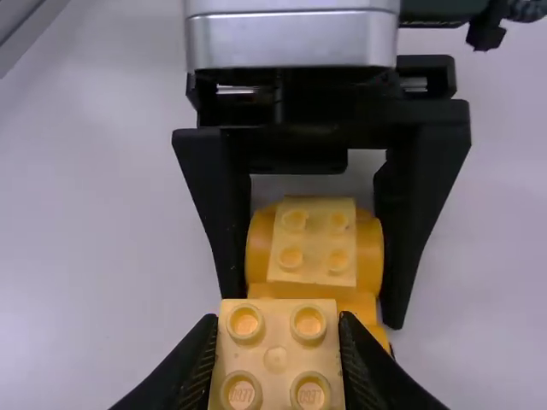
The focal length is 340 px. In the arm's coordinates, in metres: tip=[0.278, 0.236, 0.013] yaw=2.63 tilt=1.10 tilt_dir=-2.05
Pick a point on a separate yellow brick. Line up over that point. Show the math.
Separate yellow brick: pixel (275, 346)
Spot straight below the gripper: (276, 331)
Offset right in the image ~ 0.000 m
Offset up in the image ~ -0.007 m
Image right, in the arm's axes = (cos(yaw), sin(yaw)) = (cos(2.63), sin(2.63)) = (-0.872, 0.490)
Image up, in the arm's axes = (-sin(yaw), cos(yaw)) = (-0.490, -0.872)
Move = offset right * image right + offset up * image up = 0.000 * (-0.872, 0.490) + (-0.007) * (-0.490, -0.872) = (0.003, 0.006) m
Target = tip + move = (0.278, 0.236) + (0.003, 0.006) = (0.281, 0.242) m
Distance to move = sqrt(0.003**2 + 0.006**2) = 0.007 m
Lined up already (within 0.02 m)? 0.007 < 0.02, so yes
